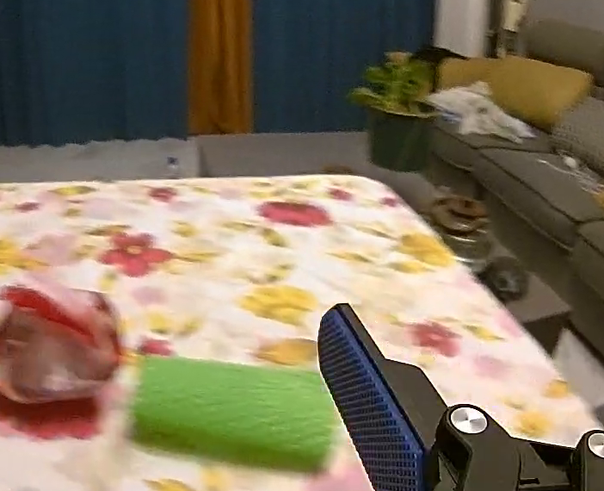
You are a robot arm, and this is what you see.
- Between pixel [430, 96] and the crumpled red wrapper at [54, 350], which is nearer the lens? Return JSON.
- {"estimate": "crumpled red wrapper at [54, 350]"}
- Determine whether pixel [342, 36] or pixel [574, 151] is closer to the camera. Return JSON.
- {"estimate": "pixel [574, 151]"}
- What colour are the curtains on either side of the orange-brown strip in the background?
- The curtains are blue.
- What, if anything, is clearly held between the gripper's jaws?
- Nothing clearly visible
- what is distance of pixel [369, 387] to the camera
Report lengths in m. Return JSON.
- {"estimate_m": 0.10}
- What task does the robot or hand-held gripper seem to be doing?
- Handling objects on a table
